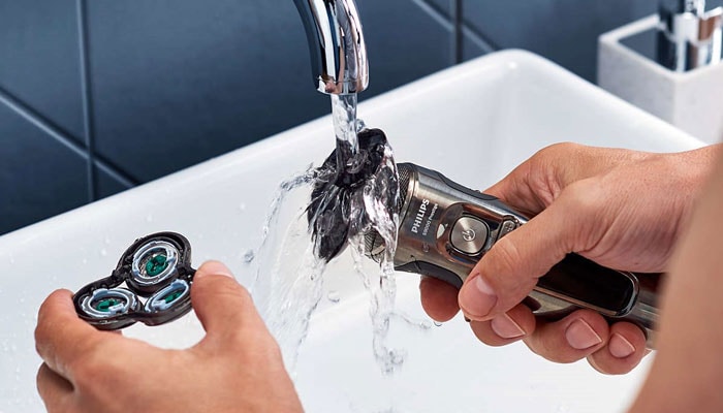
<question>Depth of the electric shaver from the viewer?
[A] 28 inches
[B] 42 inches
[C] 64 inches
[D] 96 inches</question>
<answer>A</answer>
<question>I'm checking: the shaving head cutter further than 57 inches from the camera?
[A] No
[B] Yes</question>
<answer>A</answer>
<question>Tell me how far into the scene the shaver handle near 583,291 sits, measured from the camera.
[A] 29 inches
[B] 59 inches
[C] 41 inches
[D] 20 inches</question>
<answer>A</answer>
